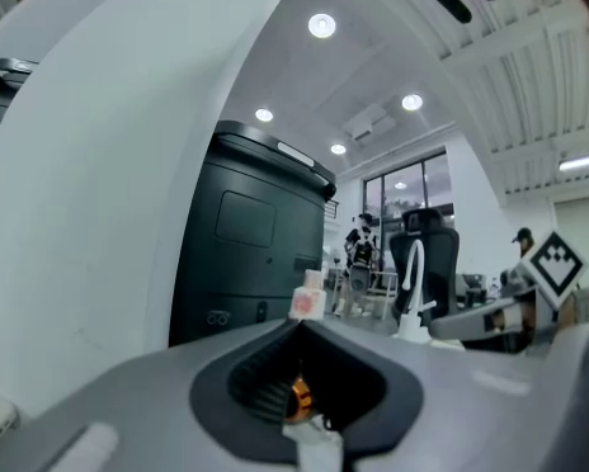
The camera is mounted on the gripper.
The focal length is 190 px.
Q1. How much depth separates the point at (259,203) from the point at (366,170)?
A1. ~232.5 inches

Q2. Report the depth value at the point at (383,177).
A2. ~251.4 inches

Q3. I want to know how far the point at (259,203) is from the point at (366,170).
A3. ~270.4 inches

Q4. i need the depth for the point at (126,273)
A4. ~4.5 inches

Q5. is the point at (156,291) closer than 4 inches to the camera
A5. no

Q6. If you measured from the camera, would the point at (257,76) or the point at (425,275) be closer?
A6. the point at (425,275)

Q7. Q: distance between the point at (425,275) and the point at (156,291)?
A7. ~55.1 inches

